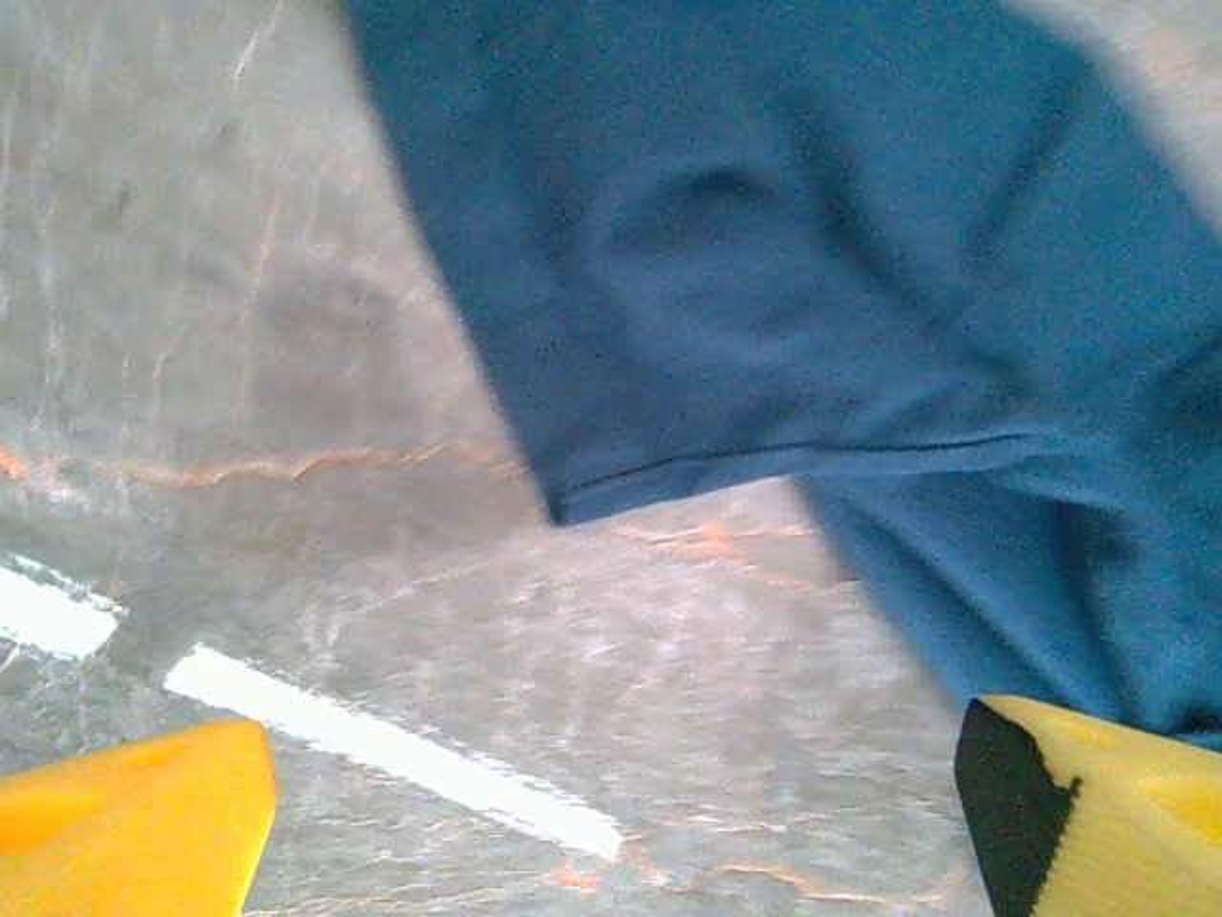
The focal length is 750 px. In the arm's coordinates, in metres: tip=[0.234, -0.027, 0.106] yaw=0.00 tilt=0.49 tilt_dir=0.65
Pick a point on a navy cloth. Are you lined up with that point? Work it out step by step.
Navy cloth: pixel (863, 247)
Spot straight below the gripper: (460, 547)
Error right in the image ≈ 0.102 m
Error up in the image ≈ 0.070 m
Image right, in the arm's axes = (cos(yaw), sin(yaw)) = (cos(0.00), sin(0.00)) = (1.000, 0.000)
Image up, in the arm's axes = (-sin(yaw), cos(yaw)) = (0.000, 1.000)
Move = error right × image right + error up × image up = 0.102 × (1.000, 0.000) + 0.070 × (0.000, 1.000) = (0.102, 0.070) m
Target = tip + move = (0.234, -0.027) + (0.102, 0.070) = (0.336, 0.043) m
Length of the move = √(0.102² + 0.070²) = 0.124 m
Lined up (within 0.02 m)? 0.124 ≥ 0.02, so no
